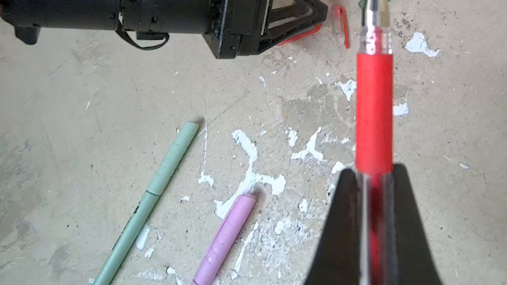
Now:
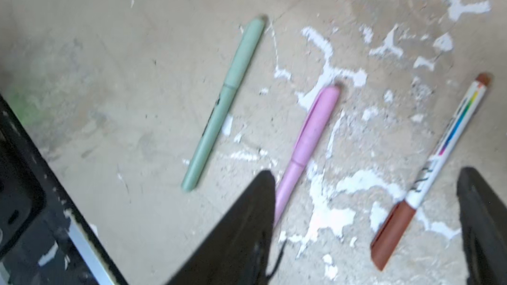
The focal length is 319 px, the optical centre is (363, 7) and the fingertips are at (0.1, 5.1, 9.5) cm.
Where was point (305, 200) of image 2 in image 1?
out of view
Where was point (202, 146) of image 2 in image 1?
[110, 262]
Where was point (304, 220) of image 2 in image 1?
out of view
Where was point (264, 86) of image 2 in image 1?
[186, 193]
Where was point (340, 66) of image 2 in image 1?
[262, 171]
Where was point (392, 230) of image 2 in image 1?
out of view
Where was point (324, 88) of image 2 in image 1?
[240, 196]
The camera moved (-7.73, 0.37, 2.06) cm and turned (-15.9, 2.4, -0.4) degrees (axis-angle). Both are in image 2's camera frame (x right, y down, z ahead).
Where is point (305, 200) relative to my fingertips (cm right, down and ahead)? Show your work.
Same point in image 1: out of view, so can't triangulate
Depth by eye ≈ 23.9 cm
Right of the camera ≈ -4.3 cm
Down from the camera ≈ 13.5 cm
From the fingertips = (right, down, depth) − fingertips = (-4.3, 13.5, 23.9) − (0.1, 5.1, 9.5) = (-4.4, 8.4, 14.4) cm
Is that point where the fingertips would close? no
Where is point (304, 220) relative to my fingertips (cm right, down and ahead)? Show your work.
Same point in image 1: out of view, so can't triangulate
Depth by eye ≈ 23.5 cm
Right of the camera ≈ -4.3 cm
Down from the camera ≈ 14.6 cm
From the fingertips = (right, down, depth) − fingertips = (-4.3, 14.6, 23.5) − (0.1, 5.1, 9.5) = (-4.4, 9.5, 14.0) cm
Is that point where the fingertips would close? no
